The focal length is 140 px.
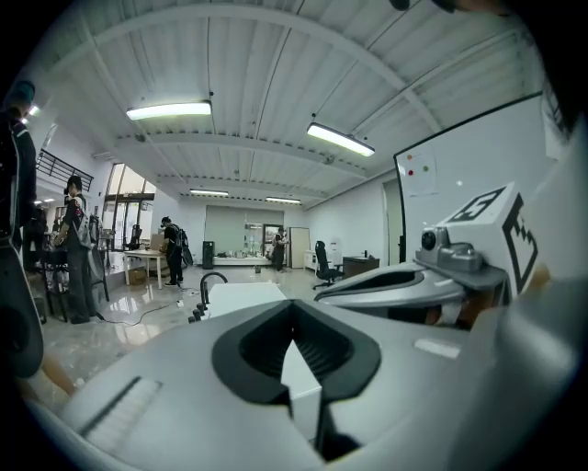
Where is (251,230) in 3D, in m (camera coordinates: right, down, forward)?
(-1.466, -0.200, 4.901)

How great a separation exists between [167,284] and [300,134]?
4061 mm

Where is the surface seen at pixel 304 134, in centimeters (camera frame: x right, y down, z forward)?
(20.8, -164.5, 195.5)

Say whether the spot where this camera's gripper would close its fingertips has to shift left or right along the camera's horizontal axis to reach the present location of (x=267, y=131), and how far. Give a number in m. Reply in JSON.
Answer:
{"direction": "left", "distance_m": 0.386}

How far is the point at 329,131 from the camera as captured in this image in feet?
4.81

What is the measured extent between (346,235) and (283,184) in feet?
7.85

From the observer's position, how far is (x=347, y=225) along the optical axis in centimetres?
382.4

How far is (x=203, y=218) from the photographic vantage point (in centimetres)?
460.9

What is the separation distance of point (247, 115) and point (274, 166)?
1.50 m

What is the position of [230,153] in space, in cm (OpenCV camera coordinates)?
(-123.5, -166.3, 240.9)

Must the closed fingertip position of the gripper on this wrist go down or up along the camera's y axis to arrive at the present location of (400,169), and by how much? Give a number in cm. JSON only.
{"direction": "up", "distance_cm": 48.7}

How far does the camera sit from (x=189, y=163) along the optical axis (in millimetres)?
2582

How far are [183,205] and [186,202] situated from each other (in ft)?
0.48

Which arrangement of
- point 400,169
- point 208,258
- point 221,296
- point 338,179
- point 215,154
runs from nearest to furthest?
1. point 400,169
2. point 221,296
3. point 215,154
4. point 338,179
5. point 208,258

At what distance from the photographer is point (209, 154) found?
236.3 centimetres

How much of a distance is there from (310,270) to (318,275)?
190.8 cm

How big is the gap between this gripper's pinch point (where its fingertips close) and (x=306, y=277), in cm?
409.8

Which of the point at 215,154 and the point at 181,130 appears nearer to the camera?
the point at 181,130

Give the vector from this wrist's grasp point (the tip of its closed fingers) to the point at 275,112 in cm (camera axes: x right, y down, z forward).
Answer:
(-23.3, -173.3, 140.4)

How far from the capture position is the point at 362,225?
11.092ft

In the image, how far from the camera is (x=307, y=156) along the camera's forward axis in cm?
235.1

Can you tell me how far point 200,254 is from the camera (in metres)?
4.65

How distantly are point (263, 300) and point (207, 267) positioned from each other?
4415 millimetres

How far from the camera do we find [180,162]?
8.163 feet

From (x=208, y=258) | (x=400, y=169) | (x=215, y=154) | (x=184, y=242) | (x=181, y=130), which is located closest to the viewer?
(x=400, y=169)

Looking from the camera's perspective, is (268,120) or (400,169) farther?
(268,120)

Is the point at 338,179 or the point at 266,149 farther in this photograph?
the point at 338,179
